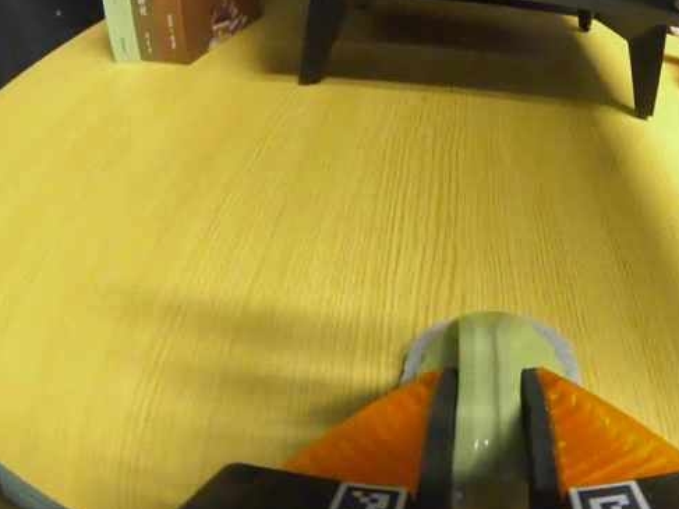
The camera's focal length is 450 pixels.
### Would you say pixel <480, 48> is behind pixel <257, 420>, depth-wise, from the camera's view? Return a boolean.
true

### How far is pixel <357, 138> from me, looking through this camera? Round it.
around 13 inches

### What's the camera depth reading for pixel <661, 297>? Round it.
around 8 inches

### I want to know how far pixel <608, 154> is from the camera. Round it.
around 12 inches

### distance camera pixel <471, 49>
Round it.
around 16 inches

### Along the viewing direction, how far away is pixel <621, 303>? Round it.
around 8 inches

